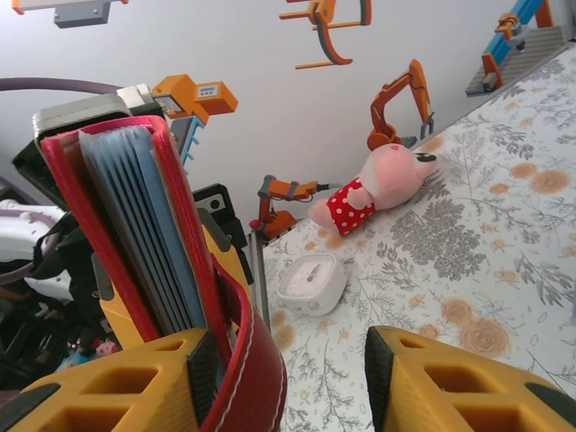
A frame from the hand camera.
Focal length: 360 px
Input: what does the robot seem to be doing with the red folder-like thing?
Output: holding or moving it
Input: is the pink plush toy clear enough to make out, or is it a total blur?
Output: it's clear enough to make out, including its red outfit with white dots.
Input: What's the depth to the spot near <148, 244>? Give it in mm.
Output: About 82 mm.
Input: How far are the spot near <148, 244> and the spot at pixel <159, 399> from each other? Give it in mm.
Output: It's about 35 mm.
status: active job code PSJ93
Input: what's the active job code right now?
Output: the active job code is PSJ93.
Input: Compare the depth of the spot at pixel <210, 14> and the spot at pixel <67, 370>. Which is farther?
Output: The more distant is the spot at pixel <210, 14>.
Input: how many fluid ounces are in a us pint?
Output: there are 16 us fluid ounces in a us pint.
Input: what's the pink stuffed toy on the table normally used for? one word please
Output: play
